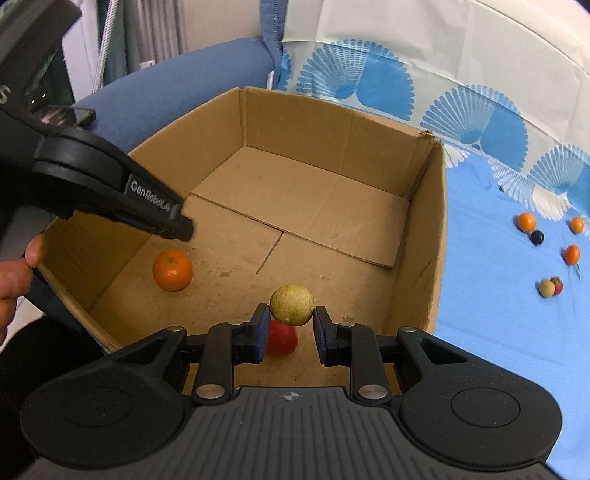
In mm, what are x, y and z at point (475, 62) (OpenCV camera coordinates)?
(379, -381, 378)

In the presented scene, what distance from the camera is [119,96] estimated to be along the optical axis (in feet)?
0.910

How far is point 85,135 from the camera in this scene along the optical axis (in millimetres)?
71

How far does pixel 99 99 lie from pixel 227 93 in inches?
7.30

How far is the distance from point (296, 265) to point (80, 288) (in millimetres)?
219

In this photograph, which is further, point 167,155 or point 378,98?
point 378,98

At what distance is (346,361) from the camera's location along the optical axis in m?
0.092

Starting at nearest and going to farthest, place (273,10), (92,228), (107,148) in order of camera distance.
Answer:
(107,148)
(92,228)
(273,10)

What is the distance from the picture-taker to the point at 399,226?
31.1 centimetres

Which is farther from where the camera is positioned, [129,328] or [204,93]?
[204,93]

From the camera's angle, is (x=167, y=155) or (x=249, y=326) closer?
(x=249, y=326)

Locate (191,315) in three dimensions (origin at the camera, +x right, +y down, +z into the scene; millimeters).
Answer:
(-91, 62, 233)

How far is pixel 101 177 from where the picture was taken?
0.079 m

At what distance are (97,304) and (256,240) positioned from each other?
0.612 ft

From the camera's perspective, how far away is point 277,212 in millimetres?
321

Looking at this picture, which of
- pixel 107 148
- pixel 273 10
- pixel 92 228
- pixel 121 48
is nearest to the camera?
pixel 107 148

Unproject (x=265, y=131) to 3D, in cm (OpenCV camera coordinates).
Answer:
(-3.9, -16.6, 37.2)

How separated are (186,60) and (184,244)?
356mm

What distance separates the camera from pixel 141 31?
1.669ft

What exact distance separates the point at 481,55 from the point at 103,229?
697 millimetres

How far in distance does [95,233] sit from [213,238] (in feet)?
0.419

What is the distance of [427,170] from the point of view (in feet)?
0.957

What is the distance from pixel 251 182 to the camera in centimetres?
35.0
